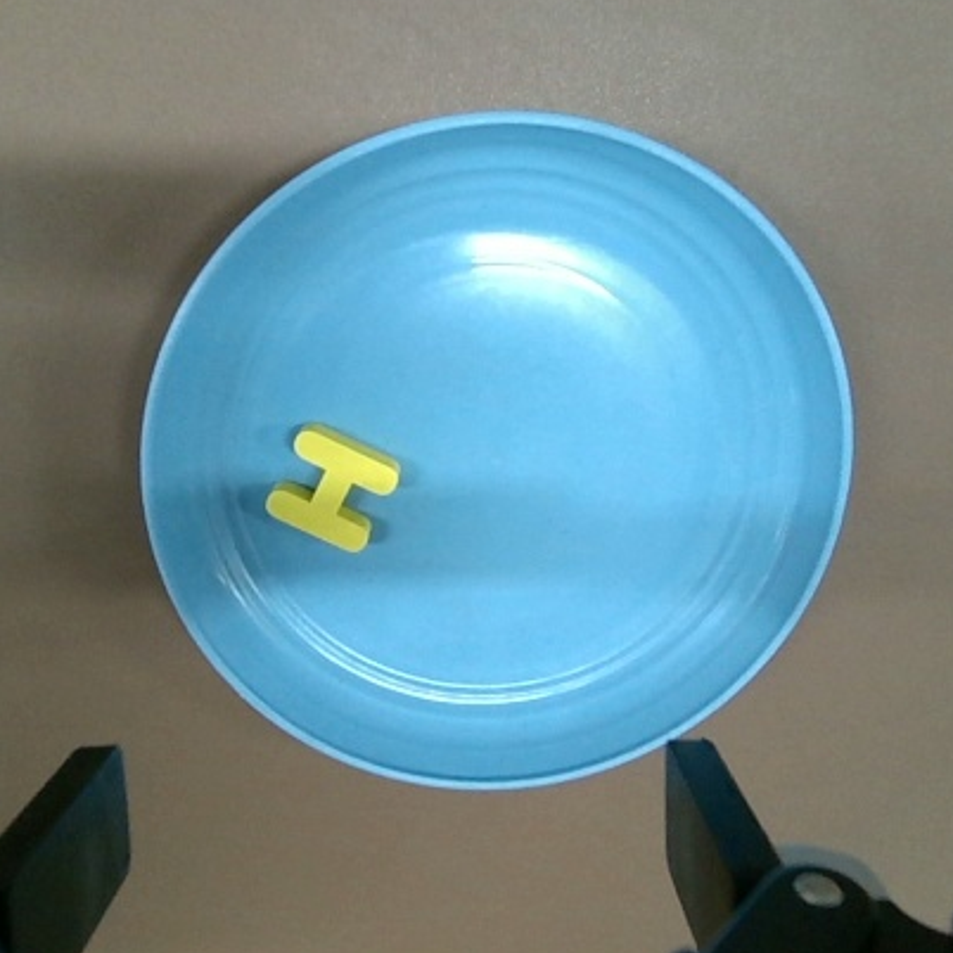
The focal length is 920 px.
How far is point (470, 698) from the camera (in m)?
0.287
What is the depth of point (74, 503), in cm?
27.2
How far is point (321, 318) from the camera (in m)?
0.257
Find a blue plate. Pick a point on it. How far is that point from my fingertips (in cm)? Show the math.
Where the fingertips would meet: pixel (397, 755), depth ≈ 16.4 cm
Blue plate: pixel (539, 309), depth ≈ 26.2 cm
Ahead = object depth - fingertip depth = 26.2 - 16.4 = 9.8 cm
Right of the fingertips ≈ 3.4 cm
Down from the fingertips ≈ -9.2 cm
Distance = √(ahead² + right² + down²) = √(9.8² + 3.4² + (-9.2)²) = 13.9 cm
